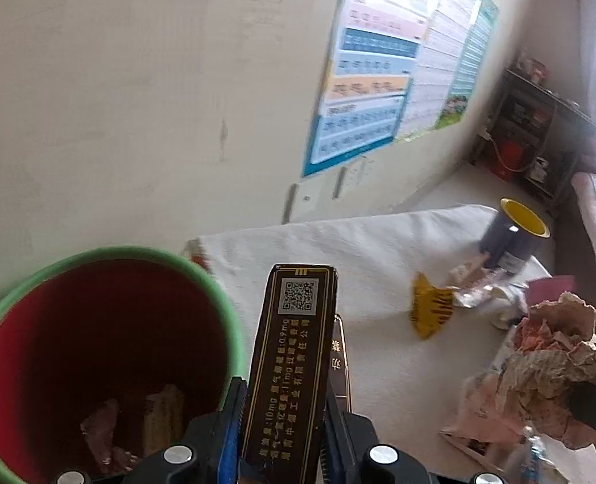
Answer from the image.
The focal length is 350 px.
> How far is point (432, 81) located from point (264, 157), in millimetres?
about 668 millimetres
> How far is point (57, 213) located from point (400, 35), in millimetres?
about 683 millimetres
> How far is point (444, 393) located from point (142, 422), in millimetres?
about 356 millimetres
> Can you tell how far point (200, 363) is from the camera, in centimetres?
about 33.2 centimetres
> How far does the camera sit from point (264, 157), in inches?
about 20.5 inches
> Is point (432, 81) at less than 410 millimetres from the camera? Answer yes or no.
no
